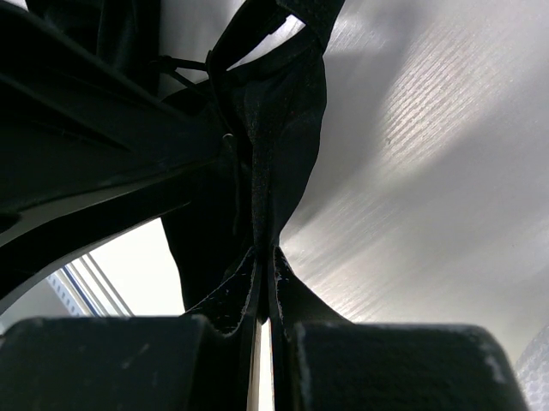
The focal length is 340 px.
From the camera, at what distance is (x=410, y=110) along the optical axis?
0.464 feet

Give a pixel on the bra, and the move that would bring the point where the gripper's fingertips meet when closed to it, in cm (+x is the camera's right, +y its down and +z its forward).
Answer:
[274, 145], offset (0.4, -4.6, -0.7)

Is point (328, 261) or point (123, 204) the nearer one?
point (123, 204)

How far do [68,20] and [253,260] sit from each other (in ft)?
0.560

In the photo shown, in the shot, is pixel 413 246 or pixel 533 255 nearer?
pixel 533 255

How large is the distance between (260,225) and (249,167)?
4.1cm

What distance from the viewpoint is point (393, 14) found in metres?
0.133

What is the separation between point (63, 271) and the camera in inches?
15.86

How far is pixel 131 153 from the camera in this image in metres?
0.111

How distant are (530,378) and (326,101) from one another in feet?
0.512

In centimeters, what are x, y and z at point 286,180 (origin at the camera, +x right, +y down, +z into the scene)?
(0.5, -1.3, 15.4)

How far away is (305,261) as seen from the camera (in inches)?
7.81

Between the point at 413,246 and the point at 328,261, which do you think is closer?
the point at 413,246

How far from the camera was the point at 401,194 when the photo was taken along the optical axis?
0.155 m

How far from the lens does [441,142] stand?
0.139 m

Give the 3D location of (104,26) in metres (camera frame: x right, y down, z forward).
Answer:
(-0.089, -0.096, 0.174)

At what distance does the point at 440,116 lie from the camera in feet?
0.447

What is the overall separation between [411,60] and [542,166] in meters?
0.064
